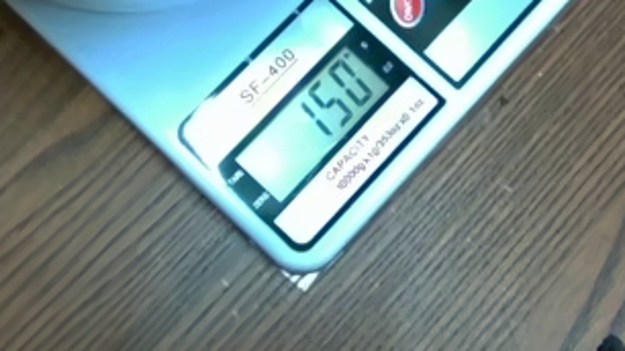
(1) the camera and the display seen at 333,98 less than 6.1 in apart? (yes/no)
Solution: No
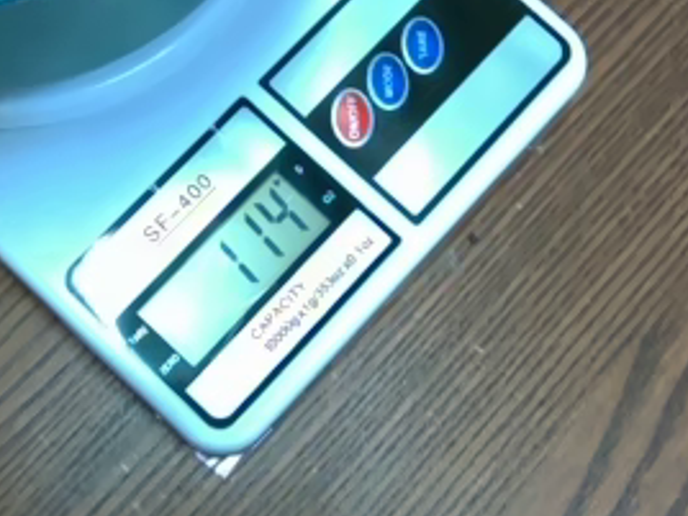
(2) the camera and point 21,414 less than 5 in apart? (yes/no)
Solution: No
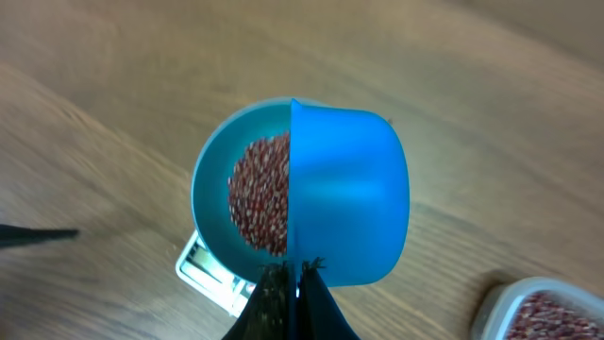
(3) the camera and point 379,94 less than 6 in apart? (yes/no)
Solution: No
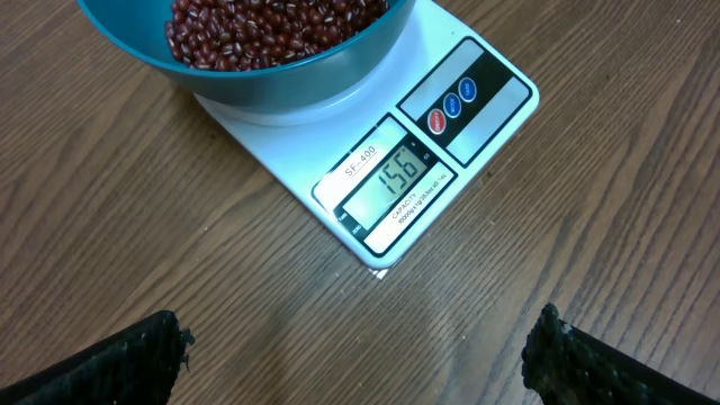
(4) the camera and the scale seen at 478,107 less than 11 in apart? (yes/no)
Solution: Yes
